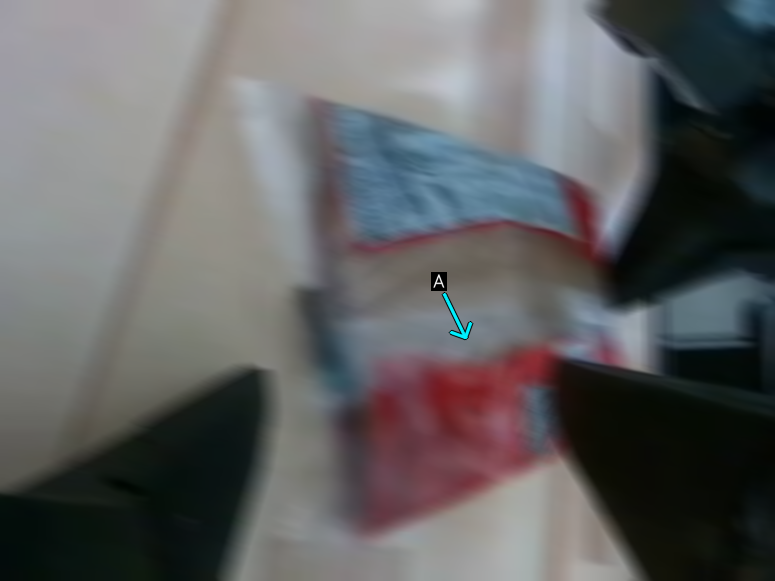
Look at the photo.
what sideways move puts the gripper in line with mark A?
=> right by 1.7 cm
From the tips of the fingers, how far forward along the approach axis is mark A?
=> about 2.4 cm
